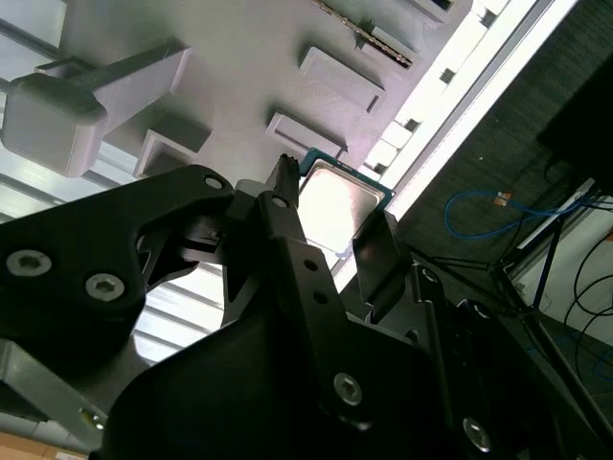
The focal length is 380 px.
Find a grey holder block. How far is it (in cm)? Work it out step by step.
Pixel: (318, 66)
Opposite edges: (305, 58), (379, 102)
Size in the image = √((379 - 305)² + (102 - 58)²) = 86 px
Actual size ≈ 5.7 cm
Distance = focal length · actual size / size in the image = 380 · 5.7 / 86 = 25.2 cm
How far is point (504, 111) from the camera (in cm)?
110.0
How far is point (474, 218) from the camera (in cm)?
129.7
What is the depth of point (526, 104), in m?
1.087
